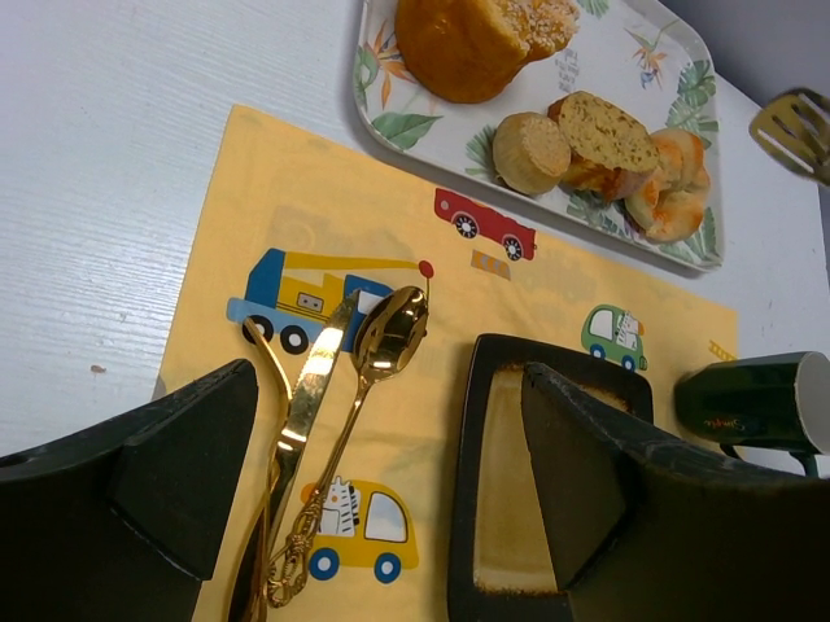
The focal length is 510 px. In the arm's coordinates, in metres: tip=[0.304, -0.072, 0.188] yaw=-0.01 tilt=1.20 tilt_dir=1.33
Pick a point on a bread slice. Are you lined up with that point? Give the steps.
Bread slice: pixel (615, 156)
Spot straight below the gripper: (240, 408)
Offset right in the image ≈ 0.285 m
Offset up in the image ≈ 0.225 m
Image right, in the arm's axes = (cos(yaw), sin(yaw)) = (cos(-0.01), sin(-0.01)) = (1.000, -0.010)
Image up, in the arm's axes = (-sin(yaw), cos(yaw)) = (0.010, 1.000)
Move = offset right × image right + offset up × image up = 0.285 × (1.000, -0.010) + 0.225 × (0.010, 1.000) = (0.287, 0.222) m
Target = tip + move = (0.304, -0.072) + (0.287, 0.222) = (0.591, 0.150) m
Distance to move = √(0.287² + 0.222²) = 0.363 m
Lined up (within 0.02 m)? 0.363 ≥ 0.02, so no
